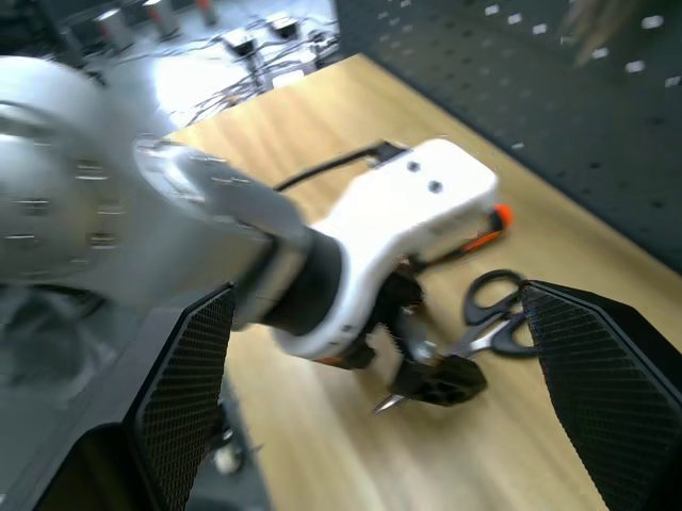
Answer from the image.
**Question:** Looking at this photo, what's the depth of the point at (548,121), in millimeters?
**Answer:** approximately 316 millimeters

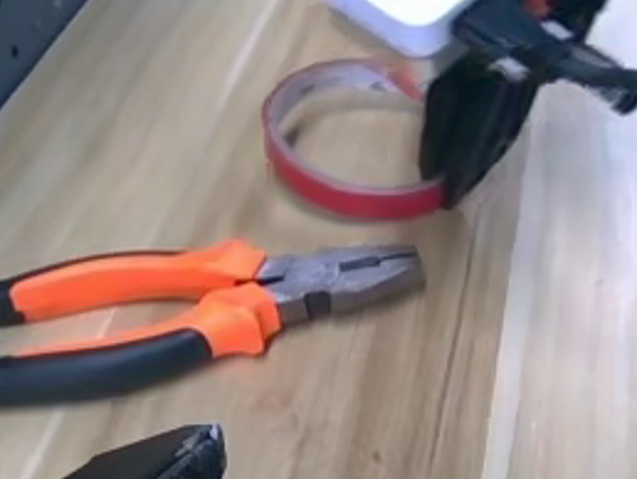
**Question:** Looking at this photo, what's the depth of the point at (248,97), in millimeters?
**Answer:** approximately 458 millimeters

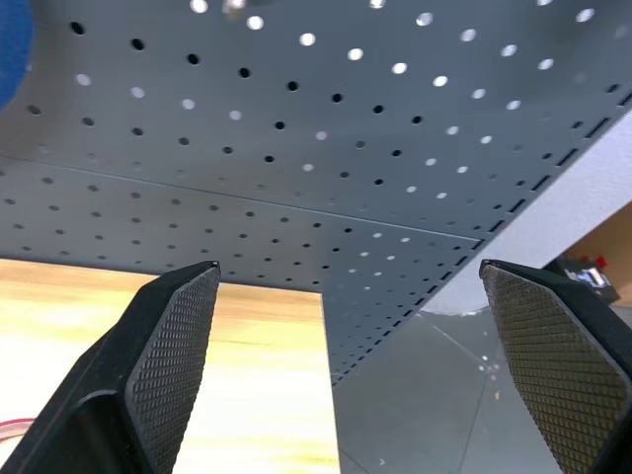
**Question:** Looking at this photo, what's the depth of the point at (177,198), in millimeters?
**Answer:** approximately 243 millimeters

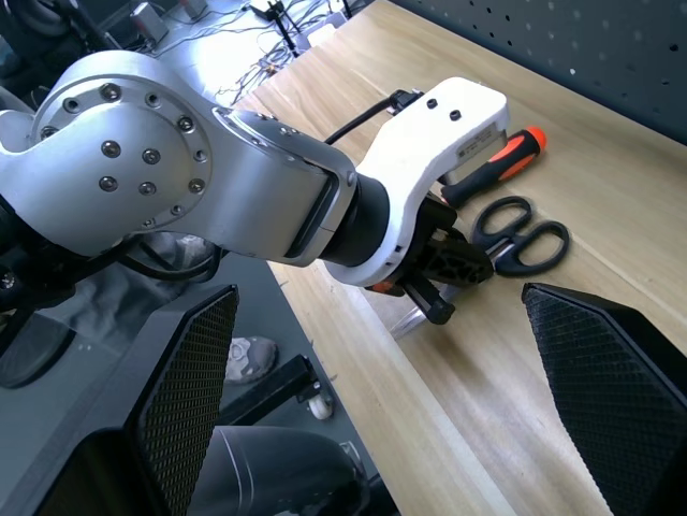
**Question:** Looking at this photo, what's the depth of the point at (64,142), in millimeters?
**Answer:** approximately 140 millimeters

